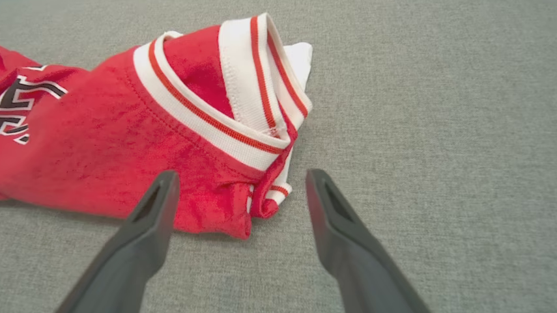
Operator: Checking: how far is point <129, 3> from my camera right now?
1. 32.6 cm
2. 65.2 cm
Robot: 1. 32.6 cm
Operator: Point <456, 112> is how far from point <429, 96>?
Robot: 1.9 cm
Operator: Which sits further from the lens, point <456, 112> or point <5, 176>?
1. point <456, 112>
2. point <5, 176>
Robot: 1. point <456, 112>
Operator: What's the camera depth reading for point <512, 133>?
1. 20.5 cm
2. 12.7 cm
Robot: 1. 20.5 cm
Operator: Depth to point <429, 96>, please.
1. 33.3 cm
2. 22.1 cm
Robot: 2. 22.1 cm
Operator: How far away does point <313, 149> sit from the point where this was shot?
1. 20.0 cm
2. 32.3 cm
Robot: 1. 20.0 cm
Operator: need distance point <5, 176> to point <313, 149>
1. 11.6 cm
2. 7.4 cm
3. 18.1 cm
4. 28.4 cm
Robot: 3. 18.1 cm
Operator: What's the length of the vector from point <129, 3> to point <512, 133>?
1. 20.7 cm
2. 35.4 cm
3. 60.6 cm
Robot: 2. 35.4 cm
